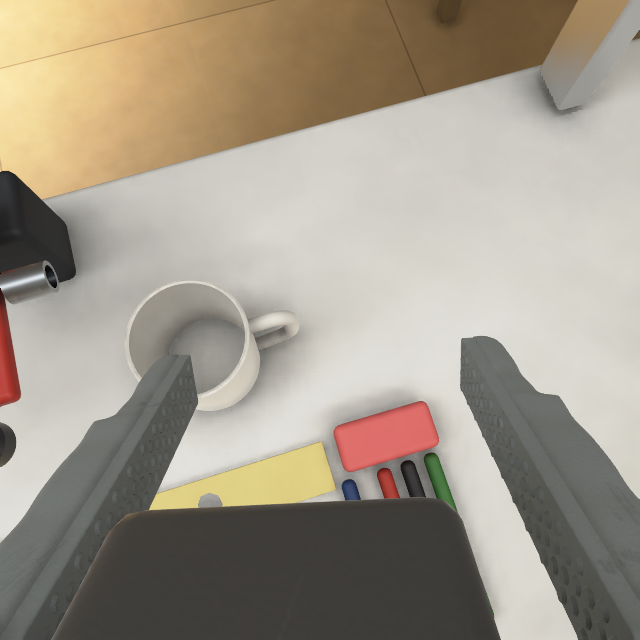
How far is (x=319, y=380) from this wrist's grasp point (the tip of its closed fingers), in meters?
0.302

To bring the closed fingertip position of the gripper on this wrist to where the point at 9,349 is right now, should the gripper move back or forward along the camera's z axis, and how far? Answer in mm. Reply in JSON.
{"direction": "forward", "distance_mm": 182}

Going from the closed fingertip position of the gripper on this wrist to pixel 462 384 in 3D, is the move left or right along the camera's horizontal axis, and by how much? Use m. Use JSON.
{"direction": "right", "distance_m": 0.040}

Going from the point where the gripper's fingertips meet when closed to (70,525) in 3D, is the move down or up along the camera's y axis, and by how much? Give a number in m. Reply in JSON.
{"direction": "down", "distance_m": 0.021}

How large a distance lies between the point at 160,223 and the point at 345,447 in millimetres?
262

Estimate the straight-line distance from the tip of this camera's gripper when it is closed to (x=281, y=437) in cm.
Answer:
30.1

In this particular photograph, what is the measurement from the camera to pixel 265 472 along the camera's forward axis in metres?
0.445

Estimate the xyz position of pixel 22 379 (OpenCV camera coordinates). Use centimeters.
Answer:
(-25.3, 5.1, 46.8)

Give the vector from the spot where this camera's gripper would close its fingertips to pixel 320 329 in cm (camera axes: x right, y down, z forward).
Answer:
(-0.1, -0.7, 31.2)

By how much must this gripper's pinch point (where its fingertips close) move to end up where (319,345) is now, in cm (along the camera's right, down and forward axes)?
(-0.2, 0.7, 30.8)

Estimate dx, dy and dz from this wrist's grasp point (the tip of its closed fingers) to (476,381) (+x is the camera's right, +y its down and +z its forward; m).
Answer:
(0.040, 0.001, -0.021)

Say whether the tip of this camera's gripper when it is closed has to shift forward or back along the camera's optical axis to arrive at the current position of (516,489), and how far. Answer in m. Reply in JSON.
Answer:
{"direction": "back", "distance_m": 0.052}

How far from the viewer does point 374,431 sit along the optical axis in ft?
1.429

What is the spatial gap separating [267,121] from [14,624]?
160.8 cm

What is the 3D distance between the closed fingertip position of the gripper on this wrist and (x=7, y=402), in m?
0.264

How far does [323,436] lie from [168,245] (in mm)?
220

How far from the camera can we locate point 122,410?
135 mm

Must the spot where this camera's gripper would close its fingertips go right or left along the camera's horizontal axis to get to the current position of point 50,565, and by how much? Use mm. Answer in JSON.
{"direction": "left", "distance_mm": 45}

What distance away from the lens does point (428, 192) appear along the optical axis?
51.4cm

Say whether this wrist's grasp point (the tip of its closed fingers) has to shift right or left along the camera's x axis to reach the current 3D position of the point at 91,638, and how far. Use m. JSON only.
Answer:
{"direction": "left", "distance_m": 0.017}
